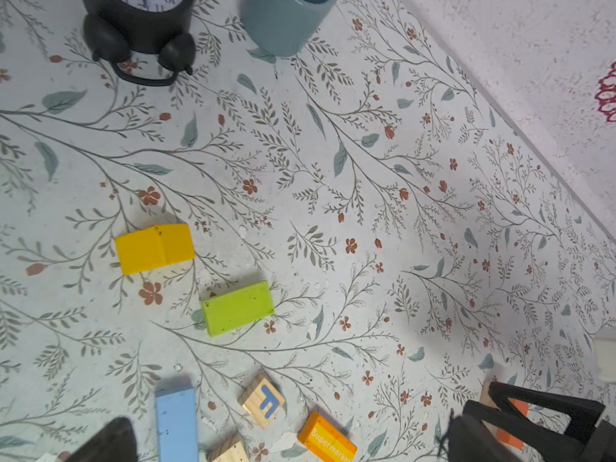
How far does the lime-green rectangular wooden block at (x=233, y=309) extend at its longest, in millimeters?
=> 61
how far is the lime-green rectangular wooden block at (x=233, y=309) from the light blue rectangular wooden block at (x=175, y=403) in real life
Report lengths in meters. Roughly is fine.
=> 0.08
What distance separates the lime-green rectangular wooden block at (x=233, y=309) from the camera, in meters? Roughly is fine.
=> 0.29
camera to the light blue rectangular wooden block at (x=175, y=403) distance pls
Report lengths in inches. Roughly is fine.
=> 10
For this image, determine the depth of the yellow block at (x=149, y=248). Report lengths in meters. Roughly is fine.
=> 0.25
